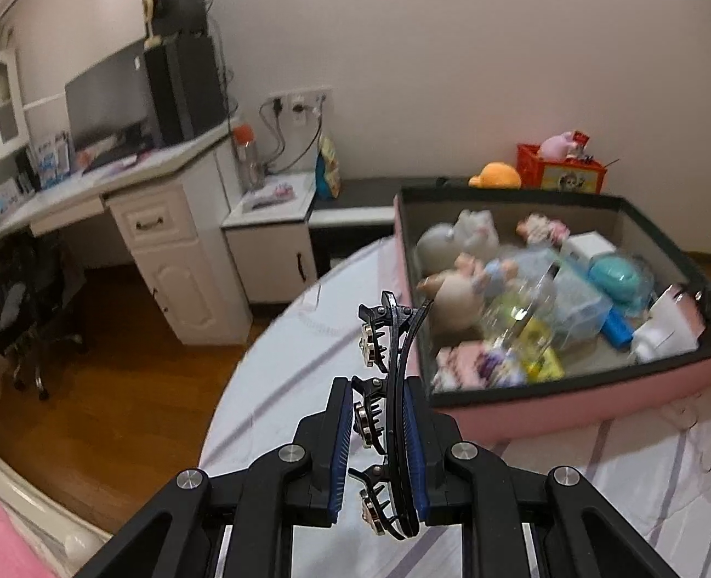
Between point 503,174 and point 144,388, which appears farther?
point 144,388

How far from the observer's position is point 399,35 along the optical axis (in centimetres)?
95.2

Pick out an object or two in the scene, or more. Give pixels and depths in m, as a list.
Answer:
- black hair clip (390, 412): 0.103 m
- pink box (573, 412): 0.150 m
- bed (623, 479): 0.130 m

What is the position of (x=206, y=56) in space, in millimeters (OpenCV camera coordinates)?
(-526, -808, 884)

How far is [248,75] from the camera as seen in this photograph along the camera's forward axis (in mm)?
1064

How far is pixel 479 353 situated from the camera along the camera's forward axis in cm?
19.0

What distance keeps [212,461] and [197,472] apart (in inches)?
5.48

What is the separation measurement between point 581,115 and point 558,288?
1.350m

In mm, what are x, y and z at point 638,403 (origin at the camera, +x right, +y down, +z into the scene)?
(180, 72, 150)

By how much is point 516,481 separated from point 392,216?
1.011 meters

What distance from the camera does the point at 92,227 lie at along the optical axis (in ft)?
5.092

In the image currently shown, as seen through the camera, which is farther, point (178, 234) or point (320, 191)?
point (320, 191)

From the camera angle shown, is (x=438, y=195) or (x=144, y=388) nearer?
(x=438, y=195)

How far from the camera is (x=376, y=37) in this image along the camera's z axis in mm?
964

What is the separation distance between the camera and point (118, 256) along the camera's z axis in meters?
1.681

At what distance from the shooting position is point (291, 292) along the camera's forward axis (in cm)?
122.4

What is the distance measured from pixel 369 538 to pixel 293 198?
42.94 inches

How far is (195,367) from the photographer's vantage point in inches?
45.71
